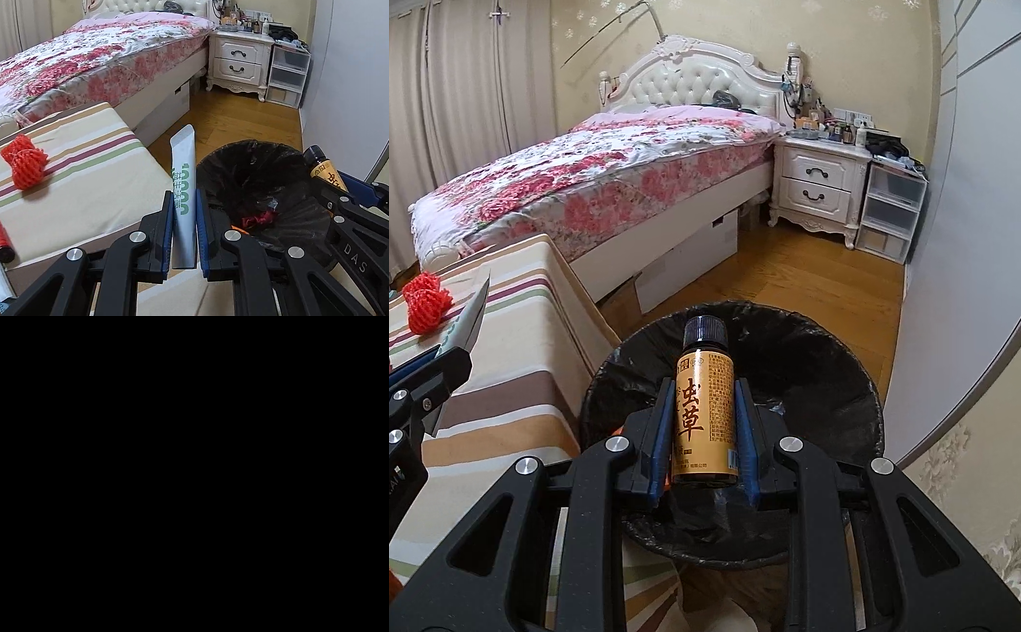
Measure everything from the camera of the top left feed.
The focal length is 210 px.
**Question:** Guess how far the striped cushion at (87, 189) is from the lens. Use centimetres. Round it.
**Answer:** 20 centimetres

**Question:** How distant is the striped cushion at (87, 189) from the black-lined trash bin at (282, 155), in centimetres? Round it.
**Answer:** 34 centimetres

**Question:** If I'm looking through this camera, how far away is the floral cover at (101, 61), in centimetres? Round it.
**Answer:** 65 centimetres

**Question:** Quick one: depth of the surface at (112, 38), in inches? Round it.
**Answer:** 36 inches

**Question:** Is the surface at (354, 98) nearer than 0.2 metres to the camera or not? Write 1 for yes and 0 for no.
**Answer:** 0

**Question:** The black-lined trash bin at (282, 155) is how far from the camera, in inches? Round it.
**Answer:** 15 inches

